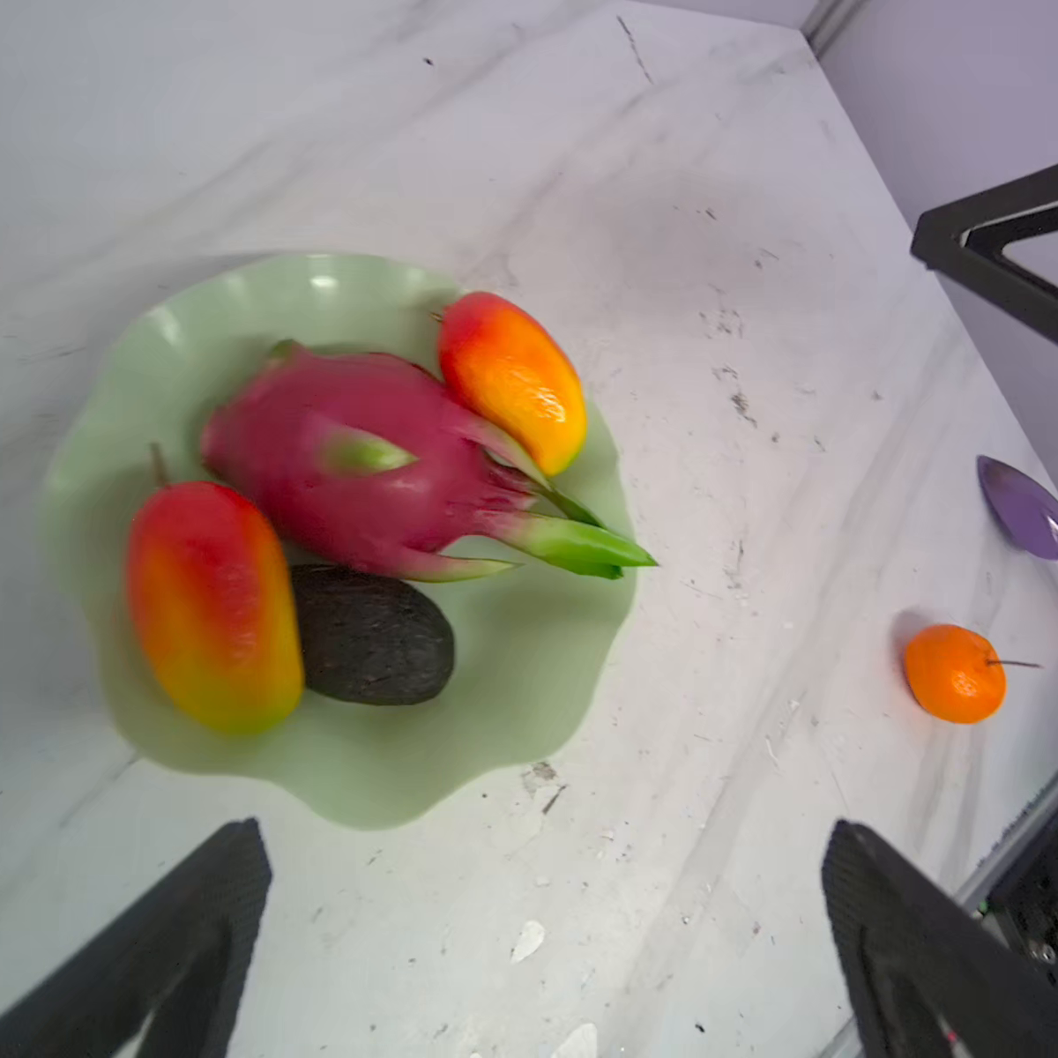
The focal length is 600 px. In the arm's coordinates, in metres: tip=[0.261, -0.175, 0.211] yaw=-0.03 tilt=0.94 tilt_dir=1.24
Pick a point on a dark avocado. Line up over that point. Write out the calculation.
Dark avocado: pixel (376, 633)
Spot straight below the gripper: (401, 831)
Error right in the picture ≈ -0.015 m
Error up in the picture ≈ 0.066 m
Picture right, in the arm's axes = (cos(yaw), sin(yaw)) = (cos(-0.03), sin(-0.03)) = (1.000, -0.030)
Picture up, in the arm's axes = (-sin(yaw), cos(yaw)) = (0.030, 1.000)
Move = error right × picture right + error up × picture up = -0.015 × (1.000, -0.030) + 0.066 × (0.030, 1.000) = (-0.013, 0.066) m
Target = tip + move = (0.261, -0.175) + (-0.013, 0.066) = (0.248, -0.109) m
Length of the move = √((-0.013)² + 0.066²) = 0.067 m
Lined up to begin with (within 0.02 m)? 0.067 ≥ 0.02, so no
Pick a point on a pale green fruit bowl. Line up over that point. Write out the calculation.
Pale green fruit bowl: pixel (369, 762)
Spot straight below the gripper: (401, 831)
Error right in the picture ≈ -0.011 m
Error up in the picture ≈ 0.022 m
Picture right, in the arm's axes = (cos(yaw), sin(yaw)) = (cos(-0.03), sin(-0.03)) = (1.000, -0.030)
Picture up, in the arm's axes = (-sin(yaw), cos(yaw)) = (0.030, 1.000)
Move = error right × picture right + error up × picture up = -0.011 × (1.000, -0.030) + 0.022 × (0.030, 1.000) = (-0.010, 0.022) m
Target = tip + move = (0.261, -0.175) + (-0.010, 0.022) = (0.251, -0.153) m
Length of the move = √((-0.010)² + 0.022²) = 0.024 m
Lined up to begin with (within 0.02 m)? 0.024 ≥ 0.02, so no
